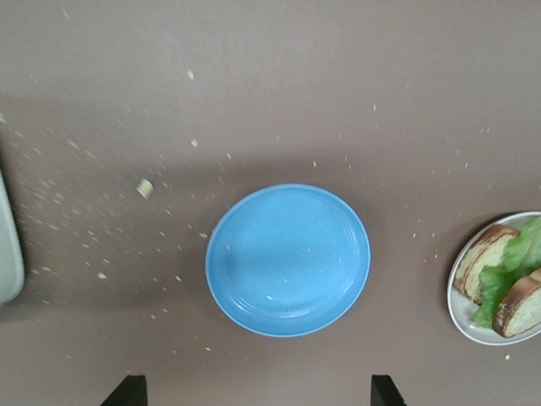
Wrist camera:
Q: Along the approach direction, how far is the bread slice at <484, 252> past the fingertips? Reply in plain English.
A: Measured along the approach axis, the fingertips are short of the bread slice at <484, 252> by 11.8 inches.
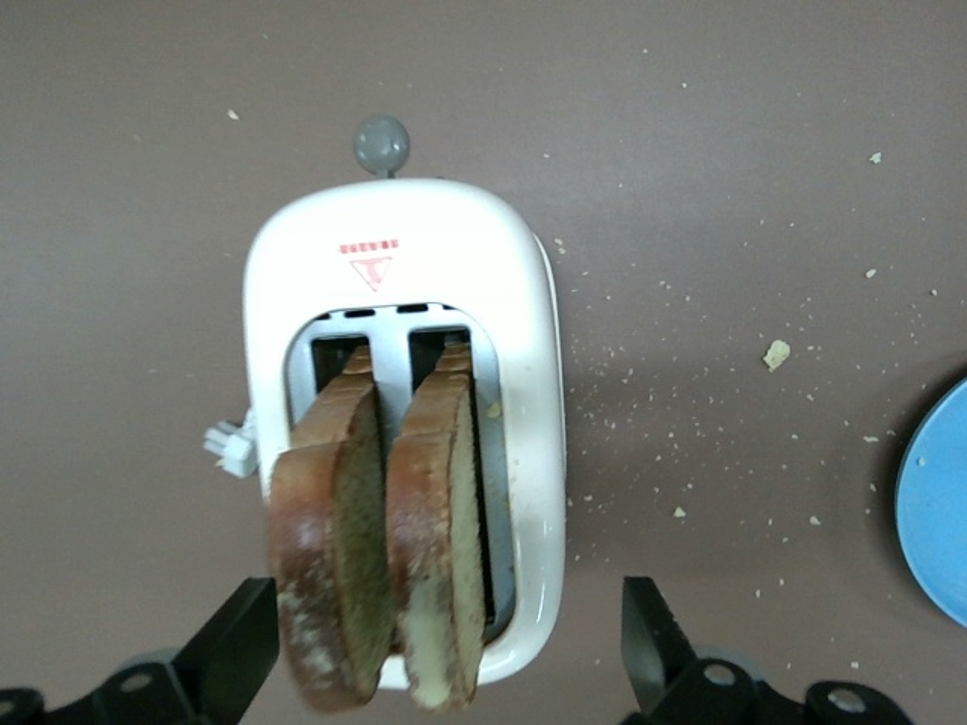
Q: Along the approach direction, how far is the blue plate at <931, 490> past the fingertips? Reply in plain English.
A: Measured along the approach axis, the fingertips are short of the blue plate at <931, 490> by 8.1 inches.
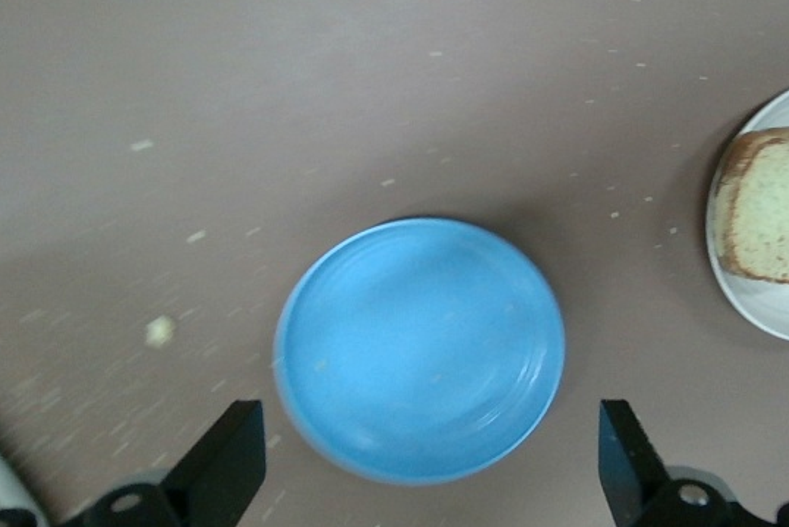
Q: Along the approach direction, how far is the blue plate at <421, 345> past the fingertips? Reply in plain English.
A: Measured along the approach axis, the fingertips are short of the blue plate at <421, 345> by 9.6 inches.
